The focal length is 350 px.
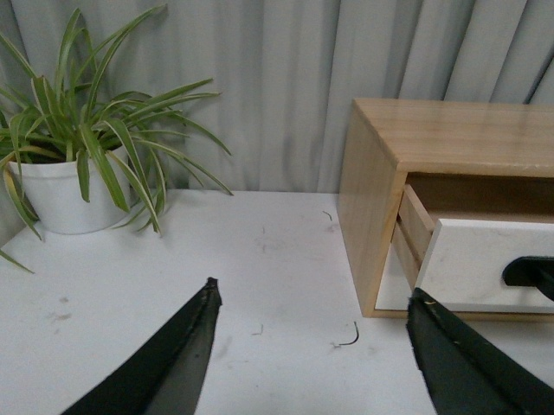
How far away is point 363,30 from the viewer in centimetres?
52.5

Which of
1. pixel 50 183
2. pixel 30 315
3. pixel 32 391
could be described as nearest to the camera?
pixel 32 391

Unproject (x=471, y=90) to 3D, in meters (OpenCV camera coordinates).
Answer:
(0.317, -0.199, 0.558)

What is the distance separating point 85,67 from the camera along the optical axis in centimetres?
56.2

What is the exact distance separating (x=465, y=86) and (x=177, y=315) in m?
0.62

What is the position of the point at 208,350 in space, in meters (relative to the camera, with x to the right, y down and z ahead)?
(-0.019, 0.038, 0.093)

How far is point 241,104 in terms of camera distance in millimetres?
610

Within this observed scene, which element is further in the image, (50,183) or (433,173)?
(50,183)

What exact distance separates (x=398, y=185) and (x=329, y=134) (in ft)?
1.02

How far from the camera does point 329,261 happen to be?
0.52 m

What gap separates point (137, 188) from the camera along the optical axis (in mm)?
476

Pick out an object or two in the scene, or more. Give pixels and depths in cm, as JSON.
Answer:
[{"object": "potted spider plant", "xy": [61, 186], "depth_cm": 49.2}, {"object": "cabinet", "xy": [372, 215], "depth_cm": 39.9}]

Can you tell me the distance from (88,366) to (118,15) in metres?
0.50

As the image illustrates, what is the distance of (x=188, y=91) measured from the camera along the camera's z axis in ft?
1.93

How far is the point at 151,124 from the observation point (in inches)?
23.98

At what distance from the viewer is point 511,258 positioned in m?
0.26

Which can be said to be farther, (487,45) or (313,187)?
(313,187)

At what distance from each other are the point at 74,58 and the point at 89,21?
6.3 cm
